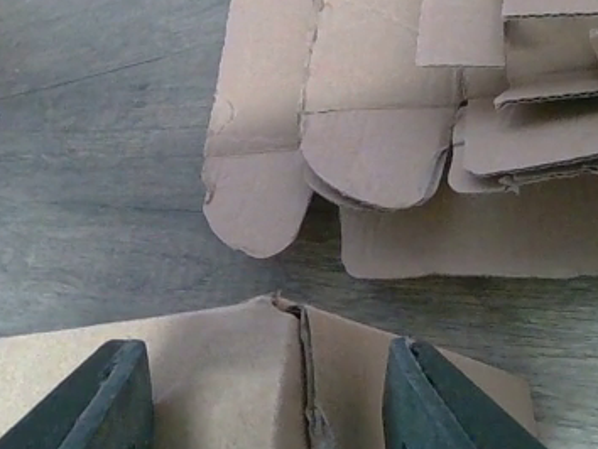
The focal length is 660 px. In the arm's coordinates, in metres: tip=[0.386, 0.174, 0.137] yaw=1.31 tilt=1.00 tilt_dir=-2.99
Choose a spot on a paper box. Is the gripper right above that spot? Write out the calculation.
Paper box: at (269, 387)
Going straight down, the gripper lands at: (267, 381)
Offset right in the picture ≈ 0.006 m
Offset up in the picture ≈ -0.002 m
Picture right, in the arm's axes = (cos(yaw), sin(yaw)) = (cos(1.31), sin(1.31)) = (0.258, 0.966)
Picture up, in the arm's axes = (-sin(yaw), cos(yaw)) = (-0.966, 0.258)
Move = offset right * picture right + offset up * picture up = 0.006 * (0.258, 0.966) + (-0.002) * (-0.966, 0.258) = (0.003, 0.005) m
Goal = tip + move = (0.386, 0.174) + (0.003, 0.005) = (0.389, 0.179) m
Length of the move = sqrt(0.003^2 + 0.005^2) = 0.006 m
Lined up (within 0.02 m)? 0.006 < 0.02, so yes
